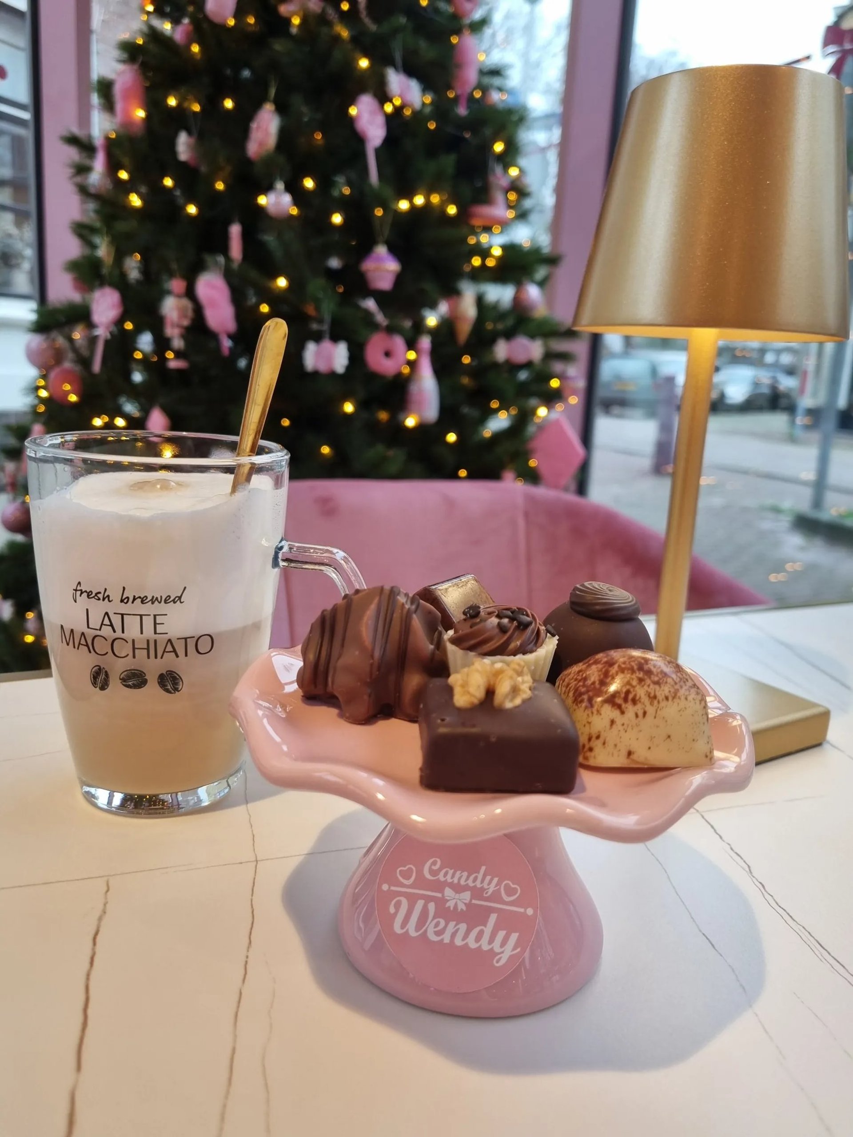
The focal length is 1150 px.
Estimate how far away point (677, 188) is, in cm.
43.8
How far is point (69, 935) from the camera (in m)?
0.335
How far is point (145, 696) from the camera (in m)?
0.373
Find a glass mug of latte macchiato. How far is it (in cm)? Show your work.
Location: (159, 602)
Endpoints: (153, 813), (163, 435)
Span in pixels = √((163 - 153)² + (813 - 435)²) = 378 px
Real span ≈ 12.2 cm
Depth = focal length × real span / span in pixels = 1150 × 12.2 / 378 = 37.1 cm
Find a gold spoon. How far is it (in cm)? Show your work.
Location: (258, 395)
Endpoints: (233, 492), (277, 317)
Span in pixels = √((277 - 233)² + (492 - 317)²) = 180 px
Real span ≈ 6.0 cm
Depth = focal length × real span / span in pixels = 1150 × 6.0 / 180 = 38.3 cm
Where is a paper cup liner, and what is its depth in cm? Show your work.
Location: (530, 658)
Endpoints: (447, 657), (552, 658)
Span in pixels = √((552 - 447)² + (658 - 657)²) = 105 px
Real span ≈ 3.0 cm
Depth = focal length × real span / span in pixels = 1150 × 3.0 / 105 = 32.9 cm
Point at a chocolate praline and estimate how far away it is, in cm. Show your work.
Location: (595, 624)
Endpoints: (554, 652), (638, 604)
Span in pixels = √((638 - 554)² + (652 - 604)²) = 97 px
Real span ≈ 3.0 cm
Depth = focal length × real span / span in pixels = 1150 × 3.0 / 97 = 35.6 cm
